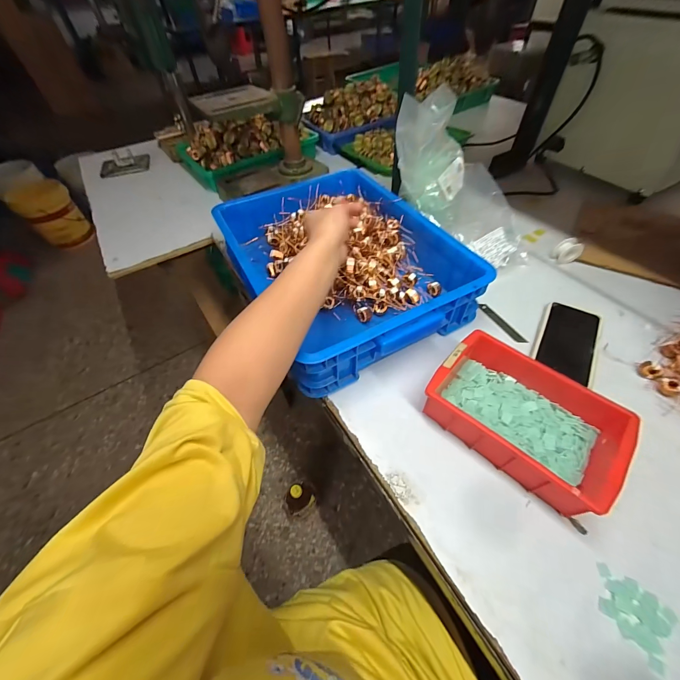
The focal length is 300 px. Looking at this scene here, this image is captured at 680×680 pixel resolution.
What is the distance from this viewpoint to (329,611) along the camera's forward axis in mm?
357

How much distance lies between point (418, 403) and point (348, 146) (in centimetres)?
82.9

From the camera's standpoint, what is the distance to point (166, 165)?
3.113ft

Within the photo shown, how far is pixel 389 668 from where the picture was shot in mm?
313

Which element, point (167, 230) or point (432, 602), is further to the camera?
point (167, 230)

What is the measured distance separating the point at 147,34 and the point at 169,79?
0.292 feet

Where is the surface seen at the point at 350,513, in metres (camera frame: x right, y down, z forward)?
(0.033, 0.556, 0.963)

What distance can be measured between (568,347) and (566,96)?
61.9 cm

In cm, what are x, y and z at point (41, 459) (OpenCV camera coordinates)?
(-106.9, 42.6, 107.8)

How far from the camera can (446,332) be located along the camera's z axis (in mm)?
491

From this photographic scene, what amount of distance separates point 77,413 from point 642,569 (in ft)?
5.34

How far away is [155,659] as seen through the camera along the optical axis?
5.33 inches

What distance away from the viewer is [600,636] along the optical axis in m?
0.27

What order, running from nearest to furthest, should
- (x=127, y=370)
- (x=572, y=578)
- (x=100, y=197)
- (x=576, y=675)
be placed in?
(x=576, y=675) < (x=572, y=578) < (x=100, y=197) < (x=127, y=370)

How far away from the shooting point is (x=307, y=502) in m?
0.87

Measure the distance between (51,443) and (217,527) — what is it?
138.3cm

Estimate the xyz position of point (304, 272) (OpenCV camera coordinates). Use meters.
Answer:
(-0.040, -0.075, 0.332)

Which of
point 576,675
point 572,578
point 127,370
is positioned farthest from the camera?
point 127,370

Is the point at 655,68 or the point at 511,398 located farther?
the point at 655,68

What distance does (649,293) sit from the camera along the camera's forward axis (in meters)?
0.53

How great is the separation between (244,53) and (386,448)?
1.64 metres

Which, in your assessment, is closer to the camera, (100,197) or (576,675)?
(576,675)

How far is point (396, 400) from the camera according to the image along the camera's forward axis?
425mm
